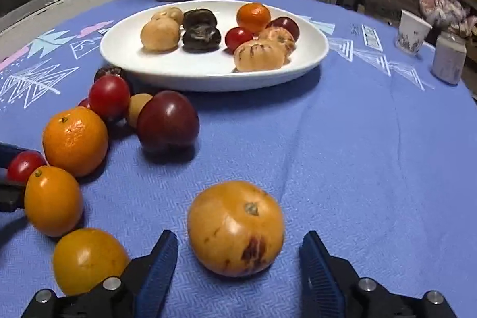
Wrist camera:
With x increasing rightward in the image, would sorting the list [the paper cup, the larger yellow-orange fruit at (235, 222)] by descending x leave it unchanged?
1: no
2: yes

2: yes

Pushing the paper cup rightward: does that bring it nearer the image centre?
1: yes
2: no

2: no

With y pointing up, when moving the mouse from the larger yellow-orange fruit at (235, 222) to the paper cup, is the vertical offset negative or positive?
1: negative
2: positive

2: positive

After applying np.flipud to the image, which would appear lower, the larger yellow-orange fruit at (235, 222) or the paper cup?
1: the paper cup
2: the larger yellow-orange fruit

1: the paper cup

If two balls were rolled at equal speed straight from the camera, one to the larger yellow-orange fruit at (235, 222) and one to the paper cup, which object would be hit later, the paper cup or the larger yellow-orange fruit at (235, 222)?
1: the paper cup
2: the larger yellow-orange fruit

1: the paper cup

